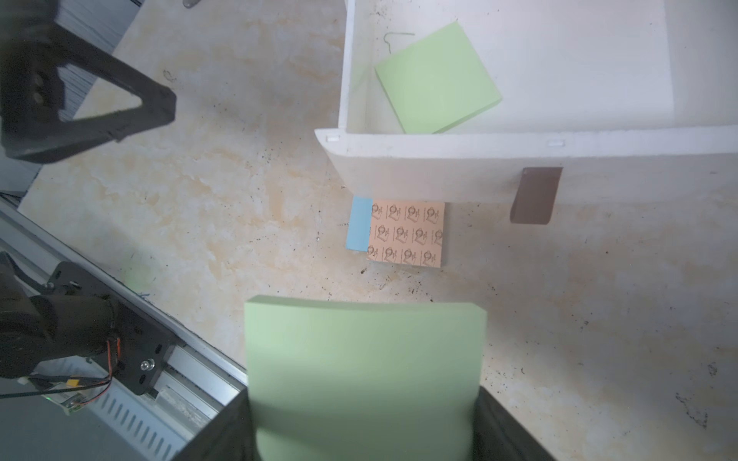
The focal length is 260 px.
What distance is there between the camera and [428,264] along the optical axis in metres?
0.262

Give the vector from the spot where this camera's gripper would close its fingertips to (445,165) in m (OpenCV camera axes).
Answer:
(0.048, -0.093, 0.060)

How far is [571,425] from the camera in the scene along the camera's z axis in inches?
9.20

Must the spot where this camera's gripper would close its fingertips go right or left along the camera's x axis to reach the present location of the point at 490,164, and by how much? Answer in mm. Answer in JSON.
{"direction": "right", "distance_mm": 72}

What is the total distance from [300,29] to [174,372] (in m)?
0.437

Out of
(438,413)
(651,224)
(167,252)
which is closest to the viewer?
(438,413)

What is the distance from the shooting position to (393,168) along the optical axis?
0.548 feet

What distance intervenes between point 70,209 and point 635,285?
680 mm

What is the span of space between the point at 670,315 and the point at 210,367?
0.465 meters

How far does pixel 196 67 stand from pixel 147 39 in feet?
0.349

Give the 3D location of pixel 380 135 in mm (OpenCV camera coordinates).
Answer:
(10, -58, 153)

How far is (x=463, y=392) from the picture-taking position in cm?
7.9

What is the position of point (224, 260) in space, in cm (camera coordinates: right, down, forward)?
(-17.0, 2.1, 31.3)

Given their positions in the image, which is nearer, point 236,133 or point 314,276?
point 314,276

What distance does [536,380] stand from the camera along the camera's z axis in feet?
0.799

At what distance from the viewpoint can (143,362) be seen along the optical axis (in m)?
0.293

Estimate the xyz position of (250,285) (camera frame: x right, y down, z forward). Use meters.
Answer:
(-0.133, 0.048, 0.303)

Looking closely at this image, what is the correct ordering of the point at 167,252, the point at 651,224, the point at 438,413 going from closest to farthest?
the point at 438,413, the point at 651,224, the point at 167,252

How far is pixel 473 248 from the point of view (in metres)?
0.272

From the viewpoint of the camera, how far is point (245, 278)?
0.305 m

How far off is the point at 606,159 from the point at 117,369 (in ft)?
1.568

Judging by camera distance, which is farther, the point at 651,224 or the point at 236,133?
the point at 236,133

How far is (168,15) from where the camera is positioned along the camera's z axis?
0.396 m

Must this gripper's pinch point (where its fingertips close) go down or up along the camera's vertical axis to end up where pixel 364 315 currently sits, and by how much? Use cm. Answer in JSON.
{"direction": "up", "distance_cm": 3.0}

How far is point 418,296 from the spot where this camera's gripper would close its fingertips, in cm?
18.7

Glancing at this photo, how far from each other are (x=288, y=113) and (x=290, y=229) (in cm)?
14.4
